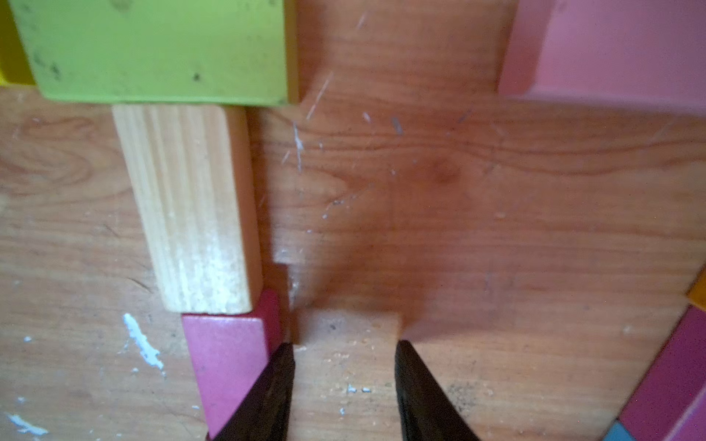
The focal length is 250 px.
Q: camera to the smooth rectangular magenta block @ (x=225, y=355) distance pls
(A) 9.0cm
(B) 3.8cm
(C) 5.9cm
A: A
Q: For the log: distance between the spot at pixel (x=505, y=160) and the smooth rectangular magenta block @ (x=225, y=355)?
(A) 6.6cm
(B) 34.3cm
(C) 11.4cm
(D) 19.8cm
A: C
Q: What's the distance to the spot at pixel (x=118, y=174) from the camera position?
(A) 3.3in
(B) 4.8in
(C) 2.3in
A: A
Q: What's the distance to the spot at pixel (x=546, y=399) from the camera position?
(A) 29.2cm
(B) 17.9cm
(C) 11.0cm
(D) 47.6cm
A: C
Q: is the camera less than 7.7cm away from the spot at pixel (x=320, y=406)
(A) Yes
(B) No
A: B
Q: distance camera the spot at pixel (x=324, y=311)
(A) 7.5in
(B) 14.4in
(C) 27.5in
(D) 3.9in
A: D
